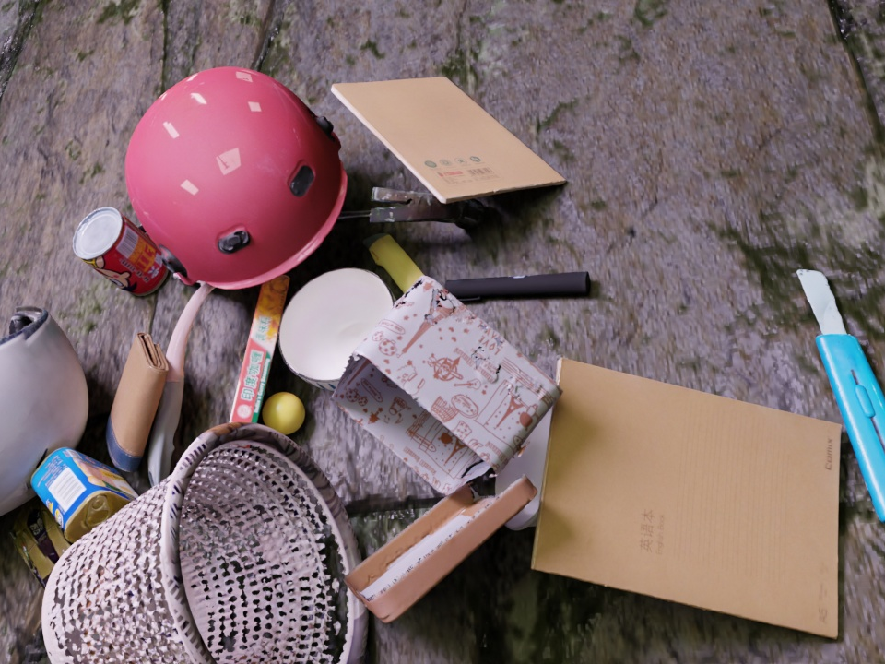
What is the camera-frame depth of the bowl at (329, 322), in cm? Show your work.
Edges: (369, 271), (296, 375)
Physical size across the view ≈ 11.9 cm
Size in the image = √((369 − 296)² + (375 − 271)²) = 127 px
Focal length ≈ 850 px
Distance from the camera = focal length × physical size ÷ size in the image = 850 × 11.9 ÷ 127 = 79.6 cm
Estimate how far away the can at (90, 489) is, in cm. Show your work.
Edges: (52, 452), (103, 521)
Physical size across the view ≈ 8.2 cm
Size in the image = √((103 − 52)² + (521 − 452)²) = 86 px
Distance from the camera = focal length × physical size ÷ size in the image = 850 × 8.2 ÷ 86 = 81.0 cm
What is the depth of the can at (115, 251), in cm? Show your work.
Edges: (82, 220), (162, 284)
Physical size across the view ≈ 11.6 cm
Size in the image = √((162 − 82)² + (284 − 220)²) = 102 px
Distance from the camera = focal length × physical size ÷ size in the image = 850 × 11.6 ÷ 102 = 96.7 cm
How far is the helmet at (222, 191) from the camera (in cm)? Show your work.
Edges: (125, 177), (347, 177)
Physical size across the view ≈ 20.7 cm
Size in the image = 347 − 125 = 222 px
Distance from the camera = focal length × physical size ÷ size in the image = 850 × 20.7 ÷ 222 = 79.3 cm
